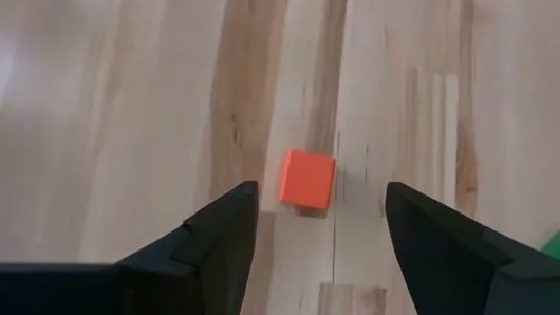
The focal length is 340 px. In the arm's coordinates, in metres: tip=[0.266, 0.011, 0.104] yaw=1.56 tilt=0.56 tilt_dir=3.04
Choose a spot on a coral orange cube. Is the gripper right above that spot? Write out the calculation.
Coral orange cube: pixel (305, 178)
Spot straight below the gripper: (305, 205)
Error right in the picture ≈ 0.000 m
Error up in the picture ≈ 0.016 m
Picture right, in the arm's axes = (cos(yaw), sin(yaw)) = (cos(1.56), sin(1.56)) = (0.011, 1.000)
Picture up, in the arm's axes = (-sin(yaw), cos(yaw)) = (-1.000, 0.011)
Move = error right × picture right + error up × picture up = 0.000 × (0.011, 1.000) + 0.016 × (-1.000, 0.011) = (-0.016, 0.000) m
Target = tip + move = (0.266, 0.011) + (-0.016, 0.000) = (0.250, 0.011) m
Distance to move = √((-0.016)² + 0.000²) = 0.016 m
Lined up (within 0.02 m)? 0.016 < 0.02, so yes
